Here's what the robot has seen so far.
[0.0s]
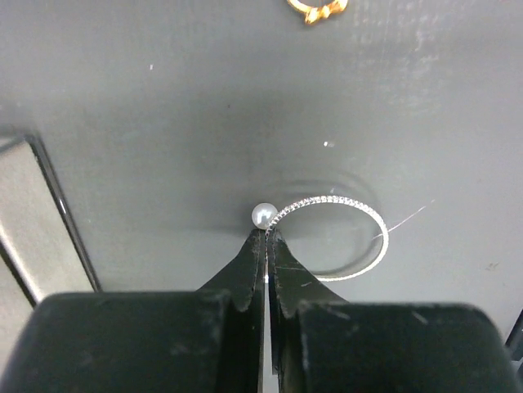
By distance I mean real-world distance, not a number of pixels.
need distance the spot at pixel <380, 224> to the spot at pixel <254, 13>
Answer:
roughly 99 millimetres
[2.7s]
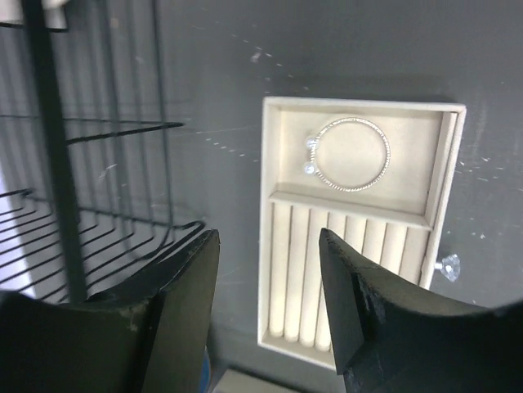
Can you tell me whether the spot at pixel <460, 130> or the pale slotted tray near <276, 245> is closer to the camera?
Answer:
the spot at pixel <460, 130>
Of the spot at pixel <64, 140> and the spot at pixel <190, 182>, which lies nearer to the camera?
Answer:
the spot at pixel <64, 140>
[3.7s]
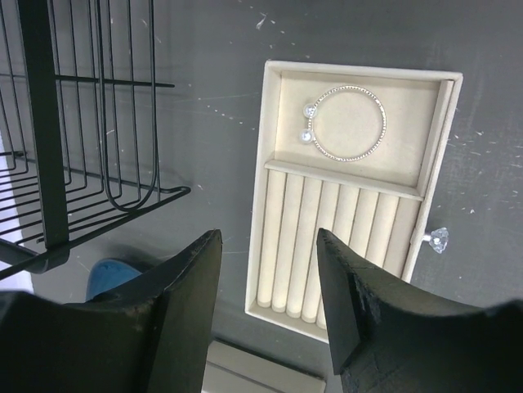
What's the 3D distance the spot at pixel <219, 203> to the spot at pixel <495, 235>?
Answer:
roughly 235 millimetres
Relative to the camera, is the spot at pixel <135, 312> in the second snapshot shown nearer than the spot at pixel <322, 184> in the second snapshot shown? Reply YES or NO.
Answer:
YES
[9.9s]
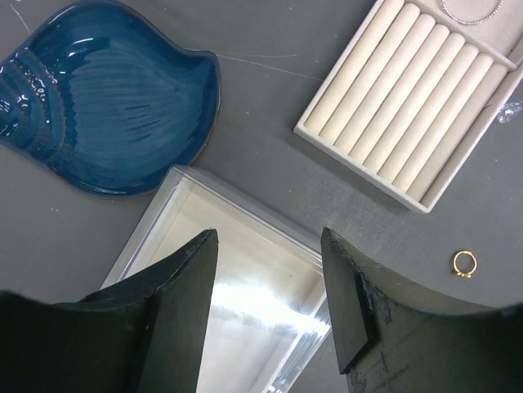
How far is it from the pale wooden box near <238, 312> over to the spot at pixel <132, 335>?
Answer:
roughly 207 millimetres
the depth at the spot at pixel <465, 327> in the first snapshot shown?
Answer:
roughly 31 millimetres
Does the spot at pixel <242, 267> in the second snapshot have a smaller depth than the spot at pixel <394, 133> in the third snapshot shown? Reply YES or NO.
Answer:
NO
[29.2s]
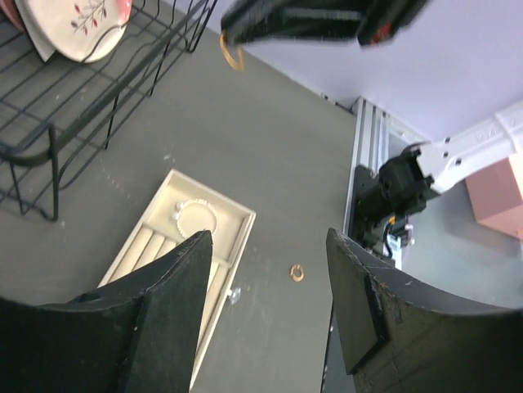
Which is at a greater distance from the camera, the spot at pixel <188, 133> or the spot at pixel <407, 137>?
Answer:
the spot at pixel <407, 137>
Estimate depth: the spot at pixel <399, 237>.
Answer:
roughly 601 millimetres
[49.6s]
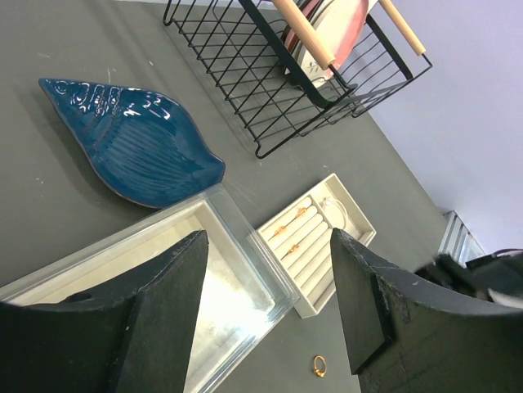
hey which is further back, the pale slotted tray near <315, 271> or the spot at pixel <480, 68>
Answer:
the spot at pixel <480, 68>
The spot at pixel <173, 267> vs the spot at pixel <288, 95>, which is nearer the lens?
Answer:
the spot at pixel <173, 267>
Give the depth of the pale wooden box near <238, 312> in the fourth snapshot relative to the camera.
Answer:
roughly 257 millimetres
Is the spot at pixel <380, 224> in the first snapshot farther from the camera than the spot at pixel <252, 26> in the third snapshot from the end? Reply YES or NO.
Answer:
NO
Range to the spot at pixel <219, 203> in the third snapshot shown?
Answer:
roughly 324 millimetres
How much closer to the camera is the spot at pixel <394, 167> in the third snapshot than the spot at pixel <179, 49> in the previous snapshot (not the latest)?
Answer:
327 millimetres
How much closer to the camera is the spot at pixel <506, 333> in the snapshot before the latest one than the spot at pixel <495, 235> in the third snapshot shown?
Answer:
193 millimetres
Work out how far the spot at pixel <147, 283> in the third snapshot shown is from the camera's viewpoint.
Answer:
roughly 85 millimetres
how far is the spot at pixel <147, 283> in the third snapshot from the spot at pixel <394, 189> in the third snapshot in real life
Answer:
roughly 200 millimetres
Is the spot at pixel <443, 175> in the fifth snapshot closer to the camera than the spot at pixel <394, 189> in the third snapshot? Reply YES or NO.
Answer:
NO
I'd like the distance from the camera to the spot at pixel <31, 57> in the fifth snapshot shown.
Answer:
roughly 429 millimetres
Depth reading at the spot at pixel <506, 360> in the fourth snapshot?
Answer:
roughly 38 millimetres
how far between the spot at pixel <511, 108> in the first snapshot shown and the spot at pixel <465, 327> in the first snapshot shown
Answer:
roughly 115 millimetres
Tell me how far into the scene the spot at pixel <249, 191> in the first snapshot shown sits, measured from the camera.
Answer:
roughly 140 millimetres
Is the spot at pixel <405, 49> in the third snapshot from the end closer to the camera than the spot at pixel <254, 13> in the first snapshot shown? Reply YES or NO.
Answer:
NO
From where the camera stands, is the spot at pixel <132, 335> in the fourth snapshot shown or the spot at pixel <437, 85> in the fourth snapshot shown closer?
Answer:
the spot at pixel <132, 335> in the fourth snapshot shown
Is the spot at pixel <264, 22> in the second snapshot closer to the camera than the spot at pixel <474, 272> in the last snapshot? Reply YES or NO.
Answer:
YES
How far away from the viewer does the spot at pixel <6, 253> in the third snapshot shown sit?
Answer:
roughly 215 millimetres
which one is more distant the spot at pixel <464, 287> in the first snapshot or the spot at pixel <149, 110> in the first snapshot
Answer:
the spot at pixel <464, 287> in the first snapshot
